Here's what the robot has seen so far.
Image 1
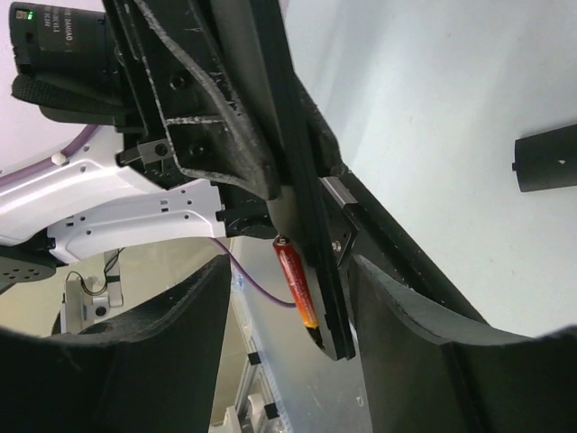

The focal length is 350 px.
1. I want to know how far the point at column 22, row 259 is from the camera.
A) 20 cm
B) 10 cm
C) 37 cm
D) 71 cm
C
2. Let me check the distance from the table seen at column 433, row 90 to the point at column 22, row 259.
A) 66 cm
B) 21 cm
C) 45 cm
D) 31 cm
C
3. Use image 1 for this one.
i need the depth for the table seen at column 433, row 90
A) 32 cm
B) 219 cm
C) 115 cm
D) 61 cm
A
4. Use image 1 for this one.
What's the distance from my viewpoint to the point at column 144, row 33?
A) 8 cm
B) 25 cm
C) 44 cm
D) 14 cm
D
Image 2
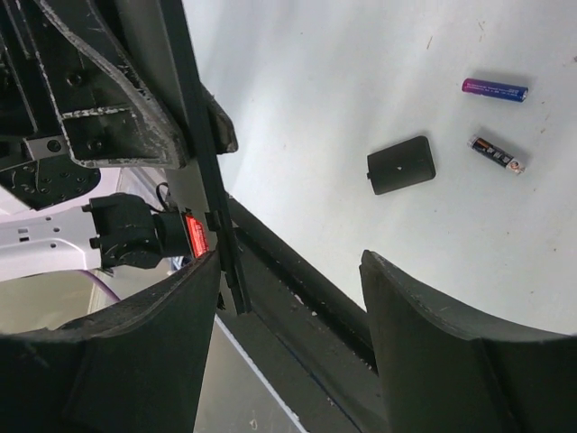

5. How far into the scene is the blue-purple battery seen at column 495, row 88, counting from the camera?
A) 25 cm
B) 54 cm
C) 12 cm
A
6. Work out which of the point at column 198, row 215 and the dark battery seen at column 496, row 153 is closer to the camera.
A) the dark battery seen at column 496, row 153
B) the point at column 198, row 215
B
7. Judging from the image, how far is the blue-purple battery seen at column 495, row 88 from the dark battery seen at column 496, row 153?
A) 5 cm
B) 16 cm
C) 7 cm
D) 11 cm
A
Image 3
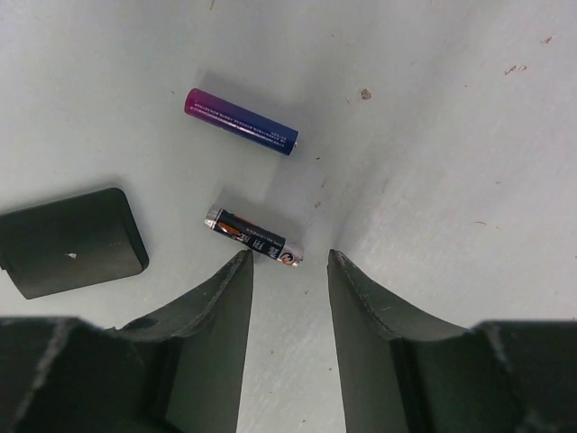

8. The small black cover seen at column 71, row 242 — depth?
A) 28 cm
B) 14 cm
B
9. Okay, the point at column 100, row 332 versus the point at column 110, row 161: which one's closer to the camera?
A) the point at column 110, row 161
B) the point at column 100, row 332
B
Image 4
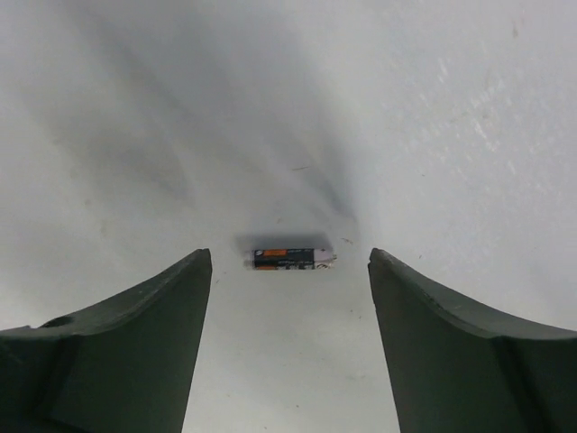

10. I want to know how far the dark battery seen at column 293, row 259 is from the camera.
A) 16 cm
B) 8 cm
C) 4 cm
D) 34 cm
A
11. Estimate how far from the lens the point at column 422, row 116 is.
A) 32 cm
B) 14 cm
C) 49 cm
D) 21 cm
B
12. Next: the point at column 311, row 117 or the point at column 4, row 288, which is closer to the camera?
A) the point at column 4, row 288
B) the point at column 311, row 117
B
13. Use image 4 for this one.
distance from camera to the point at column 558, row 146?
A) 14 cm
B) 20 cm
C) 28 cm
A
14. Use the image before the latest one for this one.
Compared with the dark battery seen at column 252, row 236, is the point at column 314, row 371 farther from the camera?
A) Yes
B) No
A
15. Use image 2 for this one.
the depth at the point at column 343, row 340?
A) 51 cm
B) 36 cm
B
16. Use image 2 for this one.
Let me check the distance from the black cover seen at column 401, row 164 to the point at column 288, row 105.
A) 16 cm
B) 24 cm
A
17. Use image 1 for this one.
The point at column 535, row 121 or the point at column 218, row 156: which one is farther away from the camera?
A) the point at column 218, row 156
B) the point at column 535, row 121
B
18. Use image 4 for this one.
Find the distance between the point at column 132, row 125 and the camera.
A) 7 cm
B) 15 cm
B
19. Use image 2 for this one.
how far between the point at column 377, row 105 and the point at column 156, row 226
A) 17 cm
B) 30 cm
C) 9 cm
B
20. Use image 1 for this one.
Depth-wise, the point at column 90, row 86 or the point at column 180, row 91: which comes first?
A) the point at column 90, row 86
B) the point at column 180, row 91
B
